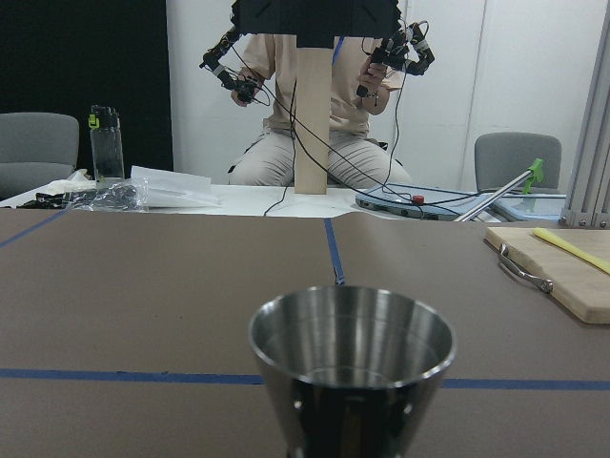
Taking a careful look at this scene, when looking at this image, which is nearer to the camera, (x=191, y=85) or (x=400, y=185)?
(x=400, y=185)

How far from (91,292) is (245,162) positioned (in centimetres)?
109.7

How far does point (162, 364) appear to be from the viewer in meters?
0.317

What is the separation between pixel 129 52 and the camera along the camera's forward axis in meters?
2.250

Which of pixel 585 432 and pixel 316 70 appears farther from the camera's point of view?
pixel 316 70

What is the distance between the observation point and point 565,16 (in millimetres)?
2419

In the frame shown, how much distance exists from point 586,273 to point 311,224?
0.349m

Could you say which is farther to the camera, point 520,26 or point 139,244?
point 520,26

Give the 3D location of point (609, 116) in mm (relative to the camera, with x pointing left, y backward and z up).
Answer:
(-424, -615, 160)

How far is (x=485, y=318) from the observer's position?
0.398 m

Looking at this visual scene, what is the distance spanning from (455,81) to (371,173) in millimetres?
1345

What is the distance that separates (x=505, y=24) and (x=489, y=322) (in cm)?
253.0

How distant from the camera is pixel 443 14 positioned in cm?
238.1

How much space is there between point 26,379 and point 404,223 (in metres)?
0.518

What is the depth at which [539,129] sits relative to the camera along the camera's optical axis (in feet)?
8.544

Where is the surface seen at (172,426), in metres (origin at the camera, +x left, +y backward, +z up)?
(0.078, -0.261, -0.115)

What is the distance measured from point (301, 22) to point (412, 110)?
151.9 centimetres

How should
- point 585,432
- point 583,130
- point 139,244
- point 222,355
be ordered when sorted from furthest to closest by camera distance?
point 583,130 > point 139,244 > point 222,355 > point 585,432

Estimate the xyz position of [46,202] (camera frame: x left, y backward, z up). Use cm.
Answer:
(53.2, -90.7, 5.9)

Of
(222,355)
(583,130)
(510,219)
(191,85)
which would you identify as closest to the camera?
(222,355)

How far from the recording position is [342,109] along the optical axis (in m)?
1.695

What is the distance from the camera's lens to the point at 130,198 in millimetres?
969

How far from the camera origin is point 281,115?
1.658m
